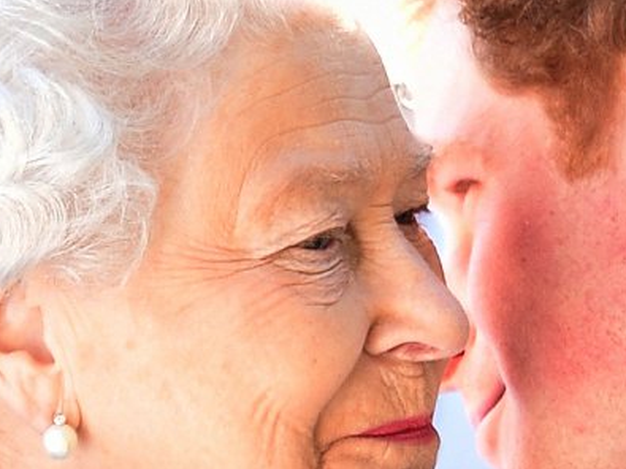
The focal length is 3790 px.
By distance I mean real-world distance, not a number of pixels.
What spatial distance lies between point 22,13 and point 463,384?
58.4 inches

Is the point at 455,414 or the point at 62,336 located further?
the point at 455,414

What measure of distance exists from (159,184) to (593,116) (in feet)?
3.43

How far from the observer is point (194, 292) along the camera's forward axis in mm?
3752

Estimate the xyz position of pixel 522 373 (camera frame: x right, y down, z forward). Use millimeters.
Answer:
(261, 173, 4737)

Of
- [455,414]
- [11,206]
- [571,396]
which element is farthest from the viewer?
[455,414]

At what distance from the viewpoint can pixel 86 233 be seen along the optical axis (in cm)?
364

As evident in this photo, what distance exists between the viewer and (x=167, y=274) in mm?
3739

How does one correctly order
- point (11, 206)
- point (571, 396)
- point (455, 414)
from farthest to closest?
1. point (455, 414)
2. point (571, 396)
3. point (11, 206)

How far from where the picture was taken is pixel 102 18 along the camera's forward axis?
3.71 metres

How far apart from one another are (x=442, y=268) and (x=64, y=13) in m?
1.19

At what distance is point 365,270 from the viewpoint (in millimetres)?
3995

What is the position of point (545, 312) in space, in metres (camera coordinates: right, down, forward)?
(0.29, 0.10, 4.69)

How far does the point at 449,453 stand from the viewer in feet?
19.1

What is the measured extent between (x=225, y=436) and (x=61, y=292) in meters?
0.22

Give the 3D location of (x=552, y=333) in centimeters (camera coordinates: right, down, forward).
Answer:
(30, 12, 468)

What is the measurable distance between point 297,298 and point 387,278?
0.19 m

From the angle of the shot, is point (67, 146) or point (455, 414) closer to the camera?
point (67, 146)

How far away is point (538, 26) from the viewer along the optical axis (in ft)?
15.4

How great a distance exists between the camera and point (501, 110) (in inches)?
189

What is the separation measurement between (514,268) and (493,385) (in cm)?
21

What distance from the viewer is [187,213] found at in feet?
12.3

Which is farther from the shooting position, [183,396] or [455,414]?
[455,414]
